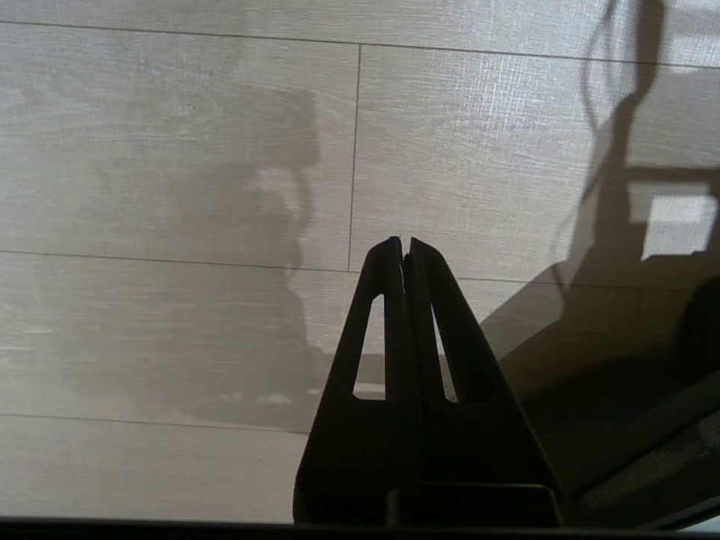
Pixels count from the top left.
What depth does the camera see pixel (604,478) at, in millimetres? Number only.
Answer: 311
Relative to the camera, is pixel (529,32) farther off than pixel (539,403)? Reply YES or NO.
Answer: NO
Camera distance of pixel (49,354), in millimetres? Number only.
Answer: 505
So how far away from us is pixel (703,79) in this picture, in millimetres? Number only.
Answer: 387
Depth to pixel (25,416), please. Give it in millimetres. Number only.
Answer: 537
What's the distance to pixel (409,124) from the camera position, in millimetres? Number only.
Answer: 406
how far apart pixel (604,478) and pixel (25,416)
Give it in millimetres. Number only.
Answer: 579
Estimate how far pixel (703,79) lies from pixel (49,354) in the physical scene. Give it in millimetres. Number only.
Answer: 656
